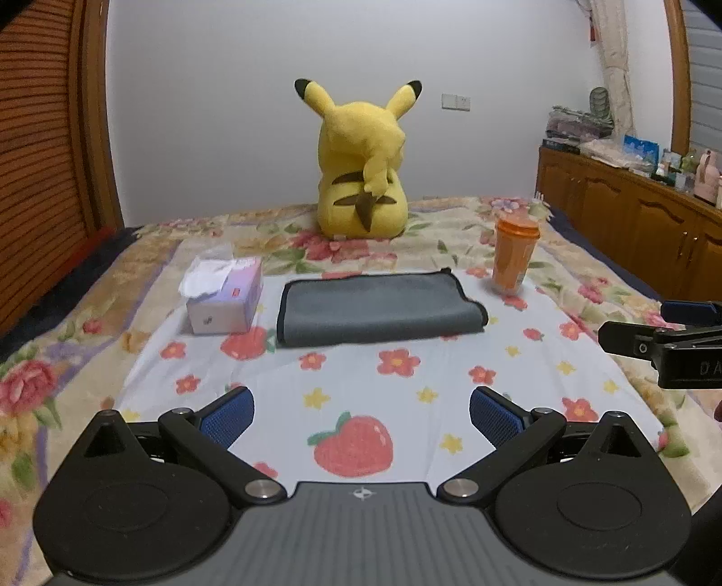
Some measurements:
Operator: Which lies at a shorter distance from the camera: the tissue box @ (225, 293) or the white flowered cloth @ (397, 405)?
Robot: The white flowered cloth
Operator: how far away is the grey towel @ (379, 307) from the tissue box @ (225, 293)
[centimeters] Don't use digits.
Robot: Twenty-three centimetres
Operator: I'd like to know which is nearer the camera: the orange lidded cup @ (512, 257) or the yellow plush toy @ (361, 180).
Robot: The orange lidded cup
Operator: What's the distance to the grey towel @ (379, 307) from the camera position, in centimeters? Don't use digits.
Robot: Fifty-one centimetres
Operator: What's the spatial distance between the point at (209, 138) and the orange lidded cup @ (512, 257), in centimeters? Don't use digits.
Robot: One hundred sixty-five centimetres
Operator: Depth to the point at (163, 78), please. [centimeters] Don't use digits.
Robot: One hundred twenty-two centimetres
Operator: Between the yellow plush toy @ (361, 180) and the wooden cabinet @ (632, 225), how far is it, in centimeters? Don't use digits.
Robot: One hundred twenty-seven centimetres
Operator: What distance is the wooden cabinet @ (632, 225) from the camera at, in centimeters? Don't use digits.
Robot: One hundred thirteen centimetres
